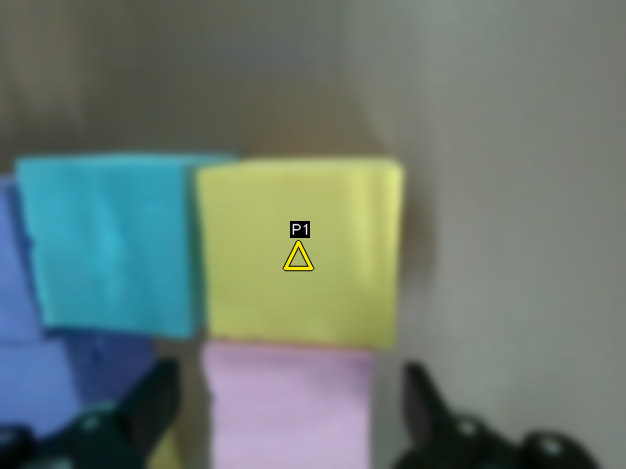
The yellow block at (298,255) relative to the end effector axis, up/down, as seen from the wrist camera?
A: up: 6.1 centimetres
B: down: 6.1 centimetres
A: up: 6.1 centimetres
